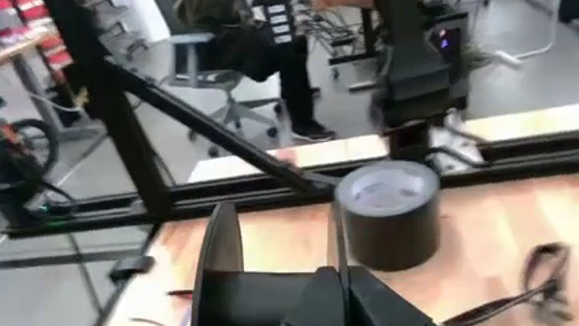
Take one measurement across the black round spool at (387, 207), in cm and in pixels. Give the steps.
Actual size ≈ 12.4 cm
Endpoints: (387, 161), (387, 270)
Size in pixels = 270 − 161 = 109 px
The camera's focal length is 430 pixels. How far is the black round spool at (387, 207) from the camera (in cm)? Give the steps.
Depth = focal length × actual size / size in pixels = 430 × 12.4 / 109 = 48.9 cm
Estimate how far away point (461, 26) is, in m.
2.37
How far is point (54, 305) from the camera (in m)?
1.90
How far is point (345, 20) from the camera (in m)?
2.91
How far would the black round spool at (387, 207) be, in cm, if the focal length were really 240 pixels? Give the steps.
Depth = focal length × actual size / size in pixels = 240 × 12.4 / 109 = 27.3 cm
